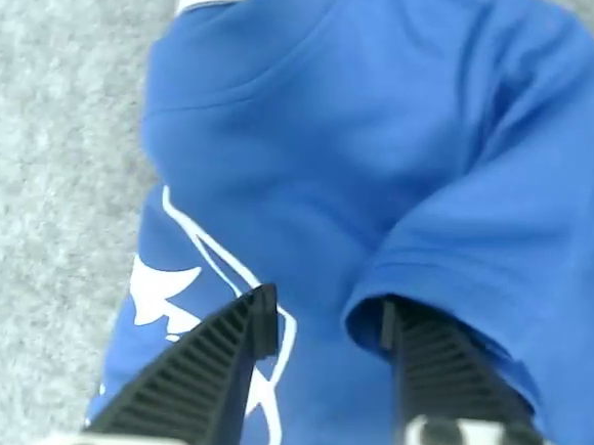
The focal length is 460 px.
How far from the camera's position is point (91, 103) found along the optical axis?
180mm

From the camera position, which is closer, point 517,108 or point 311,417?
point 517,108

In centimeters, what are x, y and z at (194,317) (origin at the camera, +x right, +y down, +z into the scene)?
(-3.7, 3.4, 16.5)

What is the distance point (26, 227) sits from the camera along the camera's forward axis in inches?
7.51

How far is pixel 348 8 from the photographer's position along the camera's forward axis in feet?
0.429

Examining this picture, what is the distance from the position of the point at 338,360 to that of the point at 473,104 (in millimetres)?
88

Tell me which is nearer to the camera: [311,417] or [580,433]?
[580,433]

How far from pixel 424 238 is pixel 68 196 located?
0.461 feet

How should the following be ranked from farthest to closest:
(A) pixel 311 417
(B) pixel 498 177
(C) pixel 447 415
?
1. (A) pixel 311 417
2. (B) pixel 498 177
3. (C) pixel 447 415

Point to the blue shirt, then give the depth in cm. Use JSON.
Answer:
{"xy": [387, 126], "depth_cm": 13.4}

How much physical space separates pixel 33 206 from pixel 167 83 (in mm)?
92

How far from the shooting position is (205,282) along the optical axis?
0.162 m

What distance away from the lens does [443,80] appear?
132mm

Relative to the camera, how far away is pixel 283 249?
139 mm

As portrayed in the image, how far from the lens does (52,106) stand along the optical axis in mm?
184

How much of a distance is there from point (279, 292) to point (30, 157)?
122 millimetres

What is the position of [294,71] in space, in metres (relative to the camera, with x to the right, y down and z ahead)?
(-0.001, -0.043, 0.132)

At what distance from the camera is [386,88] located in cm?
13.3
